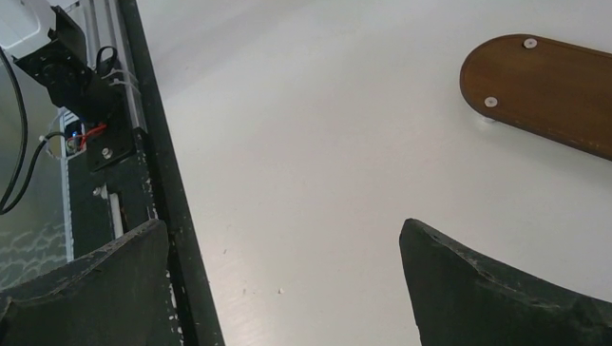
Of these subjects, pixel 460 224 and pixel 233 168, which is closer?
pixel 460 224

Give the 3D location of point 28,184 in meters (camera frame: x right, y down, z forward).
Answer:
(-0.398, 0.017, 0.565)

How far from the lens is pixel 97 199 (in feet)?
1.69

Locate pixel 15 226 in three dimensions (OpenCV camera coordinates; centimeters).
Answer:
(-39.6, 7.3, 53.6)

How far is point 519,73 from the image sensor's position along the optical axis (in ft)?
1.33

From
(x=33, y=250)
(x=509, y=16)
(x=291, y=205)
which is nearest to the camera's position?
(x=291, y=205)

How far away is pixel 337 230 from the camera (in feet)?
1.35

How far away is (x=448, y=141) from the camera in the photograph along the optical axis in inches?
16.64

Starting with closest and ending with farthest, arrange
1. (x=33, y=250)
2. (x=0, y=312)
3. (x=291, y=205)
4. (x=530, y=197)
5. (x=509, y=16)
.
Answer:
1. (x=0, y=312)
2. (x=530, y=197)
3. (x=291, y=205)
4. (x=509, y=16)
5. (x=33, y=250)

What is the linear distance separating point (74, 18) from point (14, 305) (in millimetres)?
809

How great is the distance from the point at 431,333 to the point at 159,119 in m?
0.52

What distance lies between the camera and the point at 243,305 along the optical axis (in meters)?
0.41

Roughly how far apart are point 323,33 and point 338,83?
0.286 ft

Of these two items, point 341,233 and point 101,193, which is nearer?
point 341,233

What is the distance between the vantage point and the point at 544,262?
0.35 meters

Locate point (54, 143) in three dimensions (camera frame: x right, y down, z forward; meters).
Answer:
(-0.373, -0.044, 0.589)

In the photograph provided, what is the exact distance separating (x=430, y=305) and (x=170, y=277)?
37.6 cm

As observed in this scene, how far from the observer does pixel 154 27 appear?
2.143 ft

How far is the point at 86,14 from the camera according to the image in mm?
718

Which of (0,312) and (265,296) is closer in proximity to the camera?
(0,312)

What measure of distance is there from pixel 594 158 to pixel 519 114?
0.07 m

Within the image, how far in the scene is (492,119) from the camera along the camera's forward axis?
417mm

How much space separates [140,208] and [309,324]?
10.01 inches
